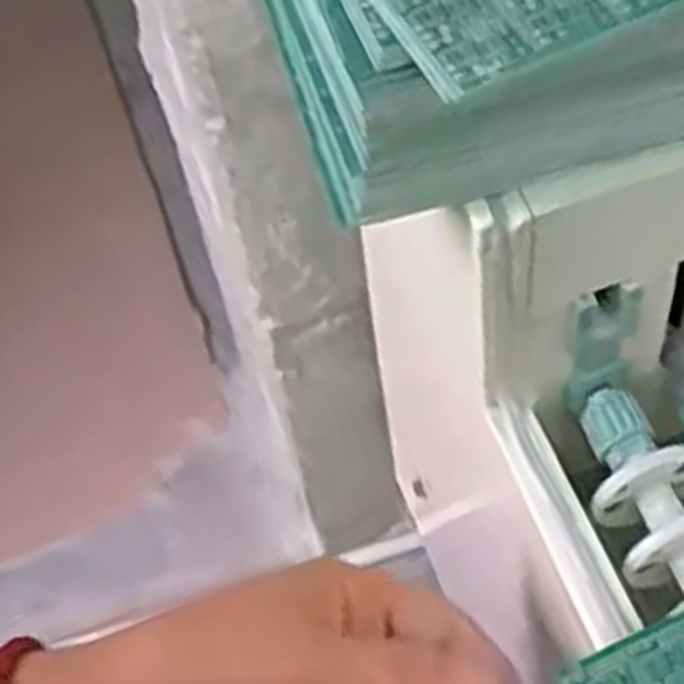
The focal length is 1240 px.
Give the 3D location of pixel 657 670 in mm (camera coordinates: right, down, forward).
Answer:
(92, 95, 360)

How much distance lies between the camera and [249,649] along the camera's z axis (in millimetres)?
377

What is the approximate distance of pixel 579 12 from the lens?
0.277 meters

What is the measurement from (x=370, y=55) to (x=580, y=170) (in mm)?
83

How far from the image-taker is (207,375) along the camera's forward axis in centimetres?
167.2

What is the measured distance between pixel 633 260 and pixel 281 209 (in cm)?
56.9

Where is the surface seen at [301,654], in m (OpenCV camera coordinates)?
(-0.011, 0.091, 0.376)

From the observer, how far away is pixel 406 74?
0.953ft

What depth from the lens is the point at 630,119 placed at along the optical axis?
328 mm

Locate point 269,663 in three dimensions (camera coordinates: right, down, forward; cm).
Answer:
(-2.0, 9.3, 37.5)

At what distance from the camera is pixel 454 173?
0.333 meters

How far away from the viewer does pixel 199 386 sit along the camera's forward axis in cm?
166.2

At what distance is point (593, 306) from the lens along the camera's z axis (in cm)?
39.1

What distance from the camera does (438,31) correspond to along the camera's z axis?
278 mm
